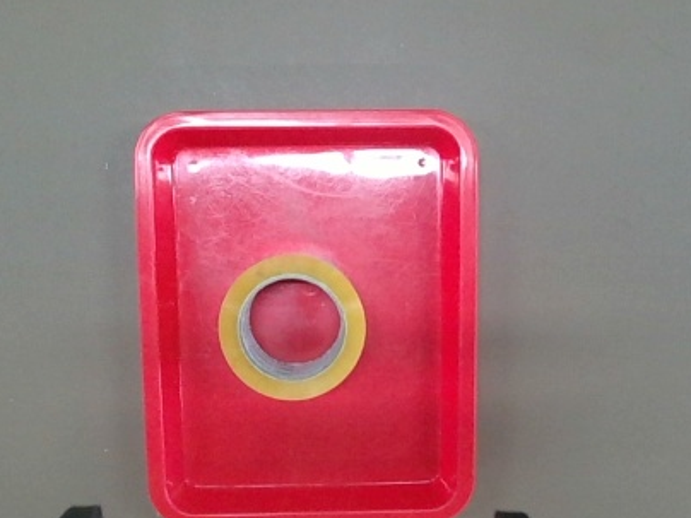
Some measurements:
(1) What's the distance to the spot at (481, 370) from the camera position?
Solution: Estimated at 553 mm.
(2) Tell me how far into the scene the spot at (327, 147) sits, measured from the camera.
Solution: Looks like 537 mm.
(3) Can you measure the spot at (455, 373) to the spot at (635, 453)?
Solution: About 181 mm.
(4) Guess how far the spot at (455, 373) is from the lens.
Solution: That's 530 mm.
(5) Is the separation between the spot at (539, 351) and the camera under 350 mm? Write 1 for yes and 0 for no.
Solution: 0
(6) Along the viewing direction, how far away is the spot at (635, 453)?
Solution: About 561 mm.
